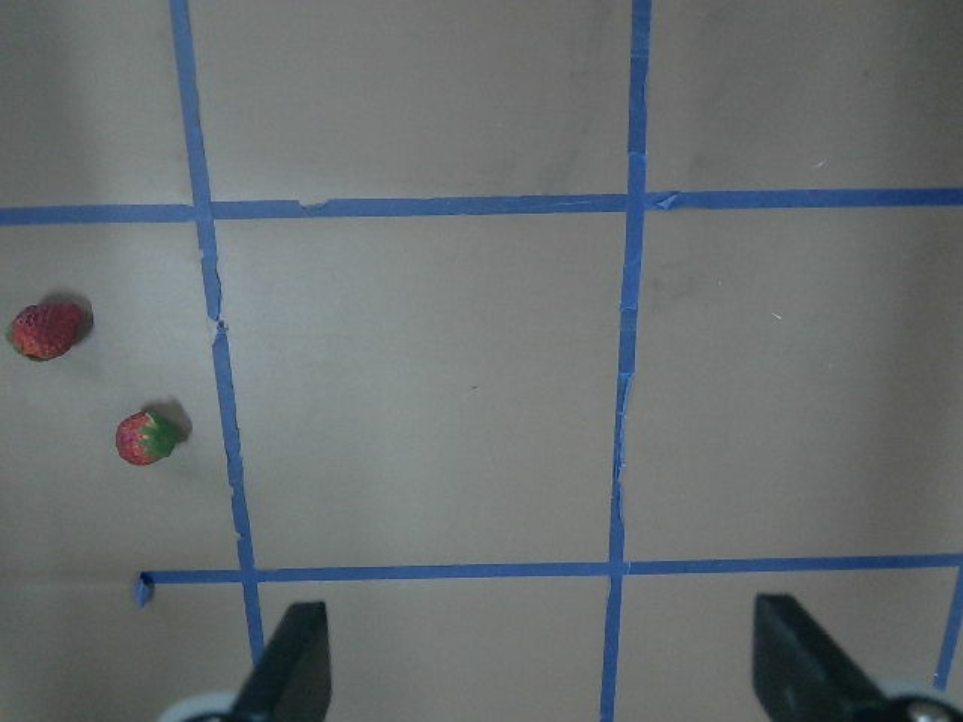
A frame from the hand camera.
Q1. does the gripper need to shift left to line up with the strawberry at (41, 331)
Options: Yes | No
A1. Yes

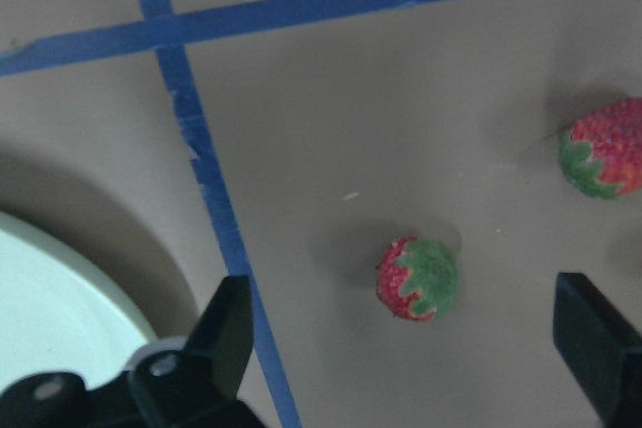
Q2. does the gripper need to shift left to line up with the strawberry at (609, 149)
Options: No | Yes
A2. No

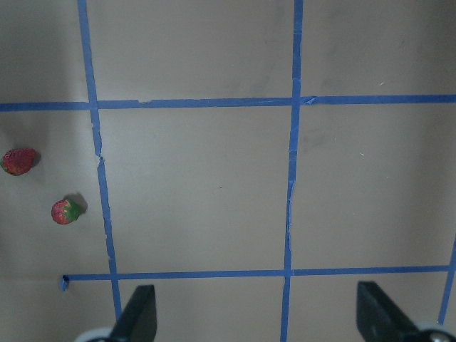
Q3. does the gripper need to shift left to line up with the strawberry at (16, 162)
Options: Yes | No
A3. Yes

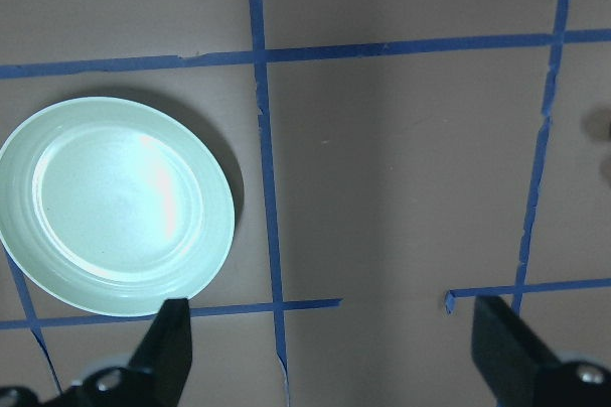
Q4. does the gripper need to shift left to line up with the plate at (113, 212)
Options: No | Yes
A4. Yes

